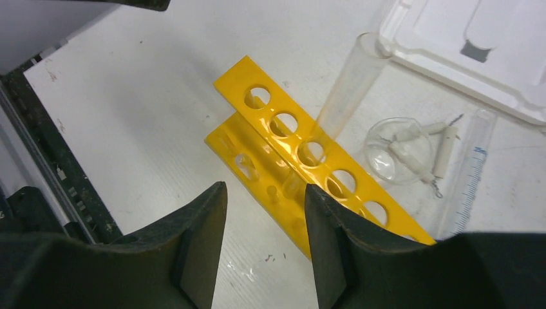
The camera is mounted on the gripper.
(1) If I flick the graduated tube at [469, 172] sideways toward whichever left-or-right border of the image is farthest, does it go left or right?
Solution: left
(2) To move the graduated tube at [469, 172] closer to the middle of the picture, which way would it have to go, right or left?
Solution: left
